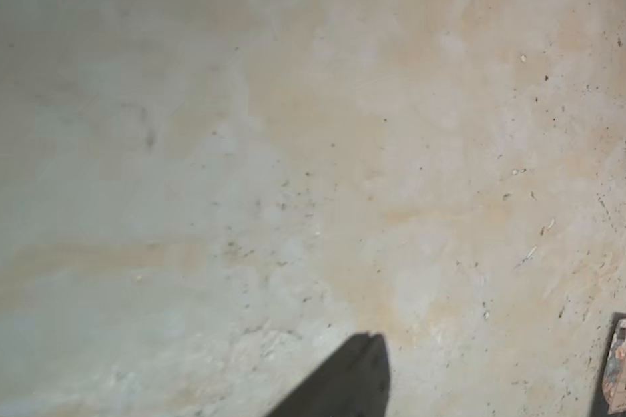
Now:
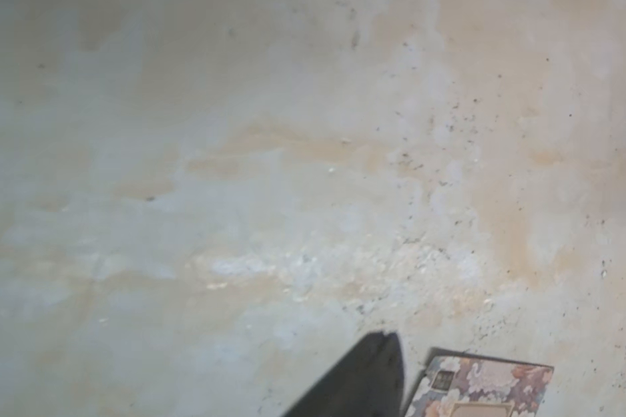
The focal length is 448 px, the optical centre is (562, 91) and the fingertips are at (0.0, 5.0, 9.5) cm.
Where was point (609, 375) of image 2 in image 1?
[510, 414]
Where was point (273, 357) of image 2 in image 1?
out of view
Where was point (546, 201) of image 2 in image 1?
[408, 257]
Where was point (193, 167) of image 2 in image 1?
out of view
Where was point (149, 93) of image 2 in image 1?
out of view
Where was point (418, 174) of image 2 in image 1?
[249, 260]
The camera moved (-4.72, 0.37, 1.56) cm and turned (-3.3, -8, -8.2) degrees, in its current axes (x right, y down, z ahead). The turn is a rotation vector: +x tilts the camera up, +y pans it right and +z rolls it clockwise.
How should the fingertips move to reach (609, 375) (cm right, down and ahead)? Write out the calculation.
Match in image 1: (510, 414)
Lens distortion: small
Without the rotation = (510, 414) rotated by (3.3, 8, 8.2) degrees = (532, 367)
Parallax in x = 532 - 609 = -77 px
Pixels from centre = 532 - 562 = -30 px
Depth = (focal length * move right - pixels from centre * move ahead) / parallax = (448 * (-4.72) - (-30) * 1.56) / (-77) = (-2114.56 - (-46.8)) / (-77) = -2067.76 / (-77) = 26.9 cm
Right of the camera ~ 2.7 cm
Down from the camera ~ 15.9 cm
Offset = (right, down, depth) - fingertips = (2.7, 15.9, 26.9) - (0.0, 5.0, 9.5) = (2.7, 10.9, 17.4) cm
If I closed now, would that point be between the fingertips? no
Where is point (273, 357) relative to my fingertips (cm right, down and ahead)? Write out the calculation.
Match in image 1: out of view, so can't triangulate
Estimated depth ~ 16.5 cm
Right of the camera ~ -10.7 cm
Down from the camera ~ 9.2 cm
Offset = (right, down, depth) - fingertips = (-10.7, 9.2, 16.5) - (0.0, 5.0, 9.5) = (-10.7, 4.2, 7.0) cm
If I closed now, would that point be between the fingertips? no
